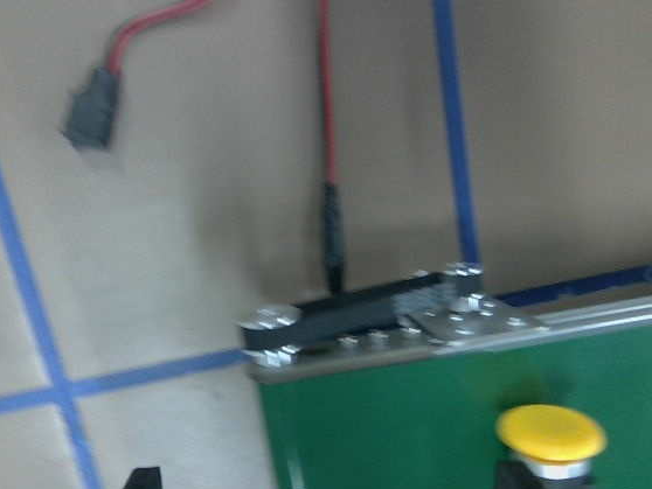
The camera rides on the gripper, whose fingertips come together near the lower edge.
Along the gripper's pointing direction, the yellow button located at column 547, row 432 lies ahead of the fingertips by 0.077 metres.
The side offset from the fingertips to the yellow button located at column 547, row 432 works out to 0.104 metres to the right.
